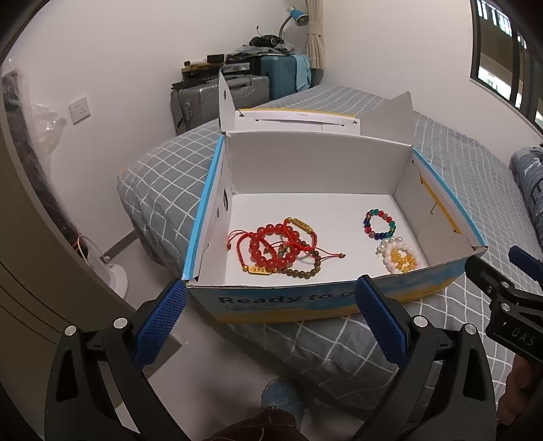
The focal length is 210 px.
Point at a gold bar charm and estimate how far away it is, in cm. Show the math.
Pixel: (253, 270)
Opposite edges: (248, 269), (271, 271)
Apparent size = √((271 - 248)² + (271 - 269)²) = 23 px
Physical size ≈ 3.0 cm
Depth = focal length · physical size / apparent size = 210 · 3.0 / 23 = 27.4 cm
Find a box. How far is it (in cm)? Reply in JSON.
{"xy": [304, 166], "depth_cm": 32.8}
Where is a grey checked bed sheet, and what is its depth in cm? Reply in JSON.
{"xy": [338, 352], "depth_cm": 20.4}
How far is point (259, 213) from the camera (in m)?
0.334
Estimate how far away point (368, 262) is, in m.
0.271
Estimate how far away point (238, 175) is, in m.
0.334
